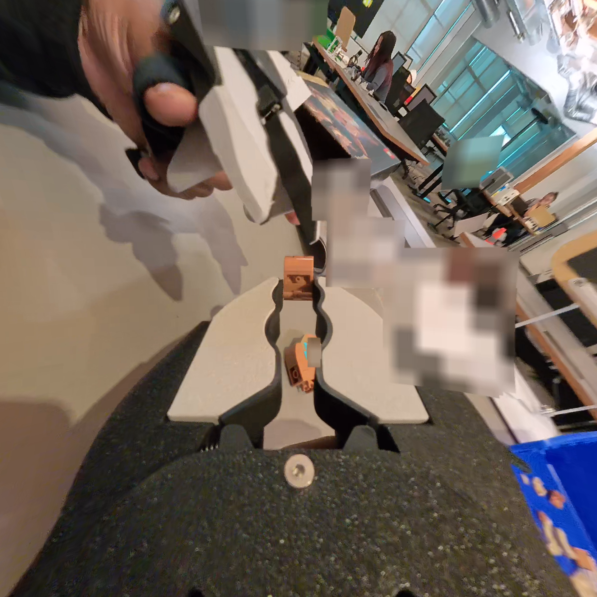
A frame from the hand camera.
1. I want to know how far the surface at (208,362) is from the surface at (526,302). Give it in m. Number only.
1.964
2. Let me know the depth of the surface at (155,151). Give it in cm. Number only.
15.1
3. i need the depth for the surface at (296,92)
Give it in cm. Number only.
36.0
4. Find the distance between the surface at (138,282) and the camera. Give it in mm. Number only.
188
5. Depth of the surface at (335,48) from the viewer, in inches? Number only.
110.7
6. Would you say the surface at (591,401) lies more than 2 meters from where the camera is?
no
